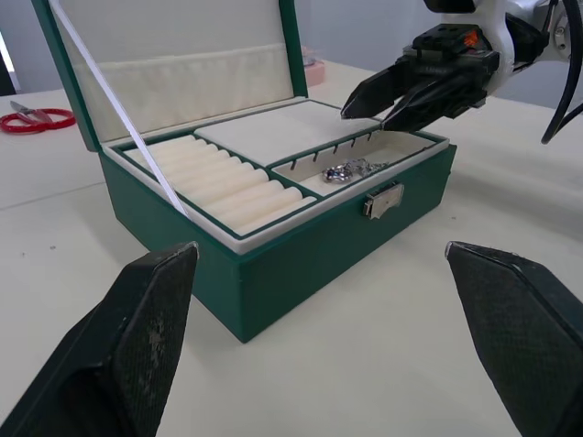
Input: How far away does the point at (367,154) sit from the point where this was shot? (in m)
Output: Roughly 0.31 m.
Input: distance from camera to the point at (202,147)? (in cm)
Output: Roughly 28 cm.
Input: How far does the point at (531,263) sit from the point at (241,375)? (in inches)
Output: Straight line: 6 in.
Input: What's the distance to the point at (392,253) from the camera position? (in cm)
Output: Around 27 cm.
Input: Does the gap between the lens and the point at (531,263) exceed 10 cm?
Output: Nope
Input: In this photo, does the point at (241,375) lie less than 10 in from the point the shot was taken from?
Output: Yep
